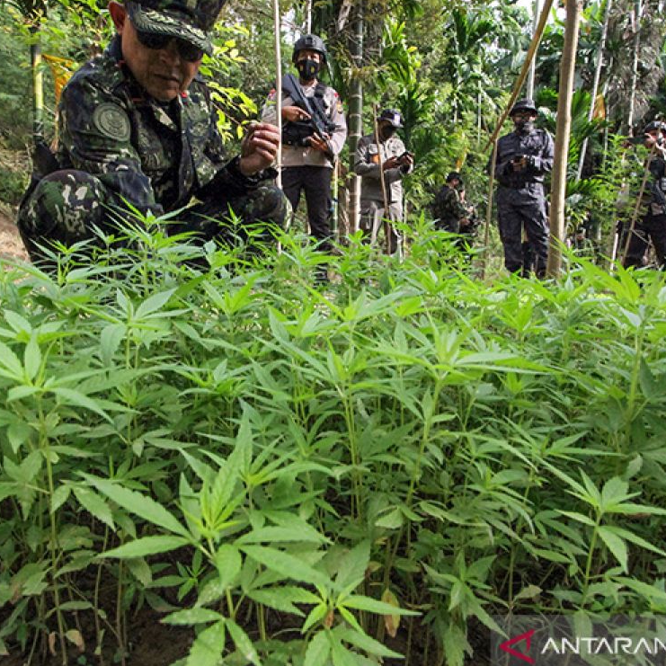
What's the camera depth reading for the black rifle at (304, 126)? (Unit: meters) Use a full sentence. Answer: In this image, the depth of the black rifle at (304, 126) is roughly 4.42 metres.
